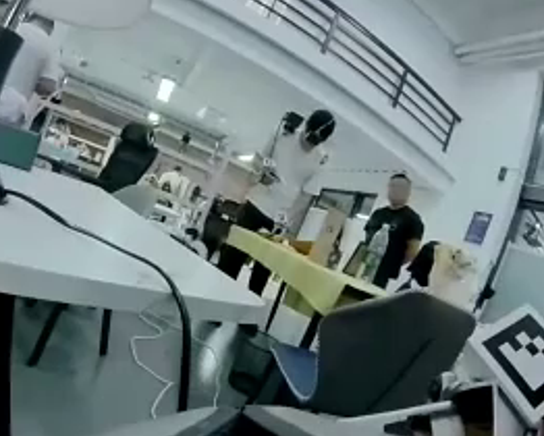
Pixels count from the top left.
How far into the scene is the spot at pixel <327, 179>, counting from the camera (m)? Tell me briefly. The spot at pixel <327, 179> sits 6.79 m from the camera.
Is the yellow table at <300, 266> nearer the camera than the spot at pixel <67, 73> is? yes
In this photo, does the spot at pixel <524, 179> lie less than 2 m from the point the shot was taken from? no
